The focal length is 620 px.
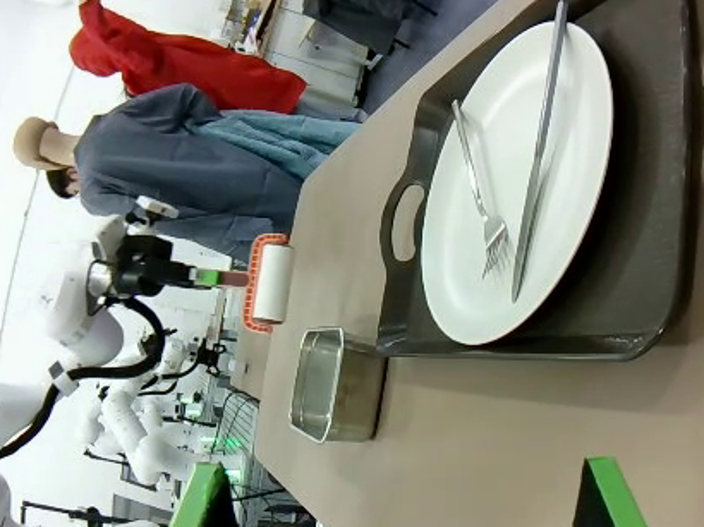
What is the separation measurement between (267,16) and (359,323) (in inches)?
150.32

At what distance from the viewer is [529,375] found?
0.41 meters

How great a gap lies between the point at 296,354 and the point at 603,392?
0.77 metres

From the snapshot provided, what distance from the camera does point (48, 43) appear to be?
4535mm

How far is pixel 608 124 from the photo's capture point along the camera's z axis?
35.3 centimetres

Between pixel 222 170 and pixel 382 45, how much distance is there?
7.295 ft

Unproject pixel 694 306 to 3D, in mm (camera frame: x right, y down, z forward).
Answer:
(175, 20, 286)

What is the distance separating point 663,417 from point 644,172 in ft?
0.48

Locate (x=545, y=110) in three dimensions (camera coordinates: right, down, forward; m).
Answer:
(0.135, -0.111, 0.421)

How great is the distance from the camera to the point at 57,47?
4553mm

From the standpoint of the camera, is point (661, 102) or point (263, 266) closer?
point (661, 102)

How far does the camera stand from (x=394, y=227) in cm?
74.1

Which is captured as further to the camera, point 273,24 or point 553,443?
point 273,24

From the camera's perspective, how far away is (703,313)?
0.28 meters

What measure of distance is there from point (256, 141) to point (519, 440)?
168.8 cm

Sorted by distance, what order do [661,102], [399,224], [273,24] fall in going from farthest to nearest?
[273,24], [399,224], [661,102]

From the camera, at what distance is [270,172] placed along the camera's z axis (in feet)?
6.22

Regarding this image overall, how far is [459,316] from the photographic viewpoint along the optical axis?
1.587 feet

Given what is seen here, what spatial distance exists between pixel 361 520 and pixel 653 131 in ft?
1.61

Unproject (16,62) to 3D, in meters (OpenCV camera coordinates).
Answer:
(-2.766, -1.664, 4.426)

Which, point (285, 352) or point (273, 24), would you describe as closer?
point (285, 352)

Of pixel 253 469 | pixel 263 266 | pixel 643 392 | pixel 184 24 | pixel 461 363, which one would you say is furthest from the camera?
pixel 184 24

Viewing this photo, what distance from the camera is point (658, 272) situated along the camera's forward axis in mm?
313
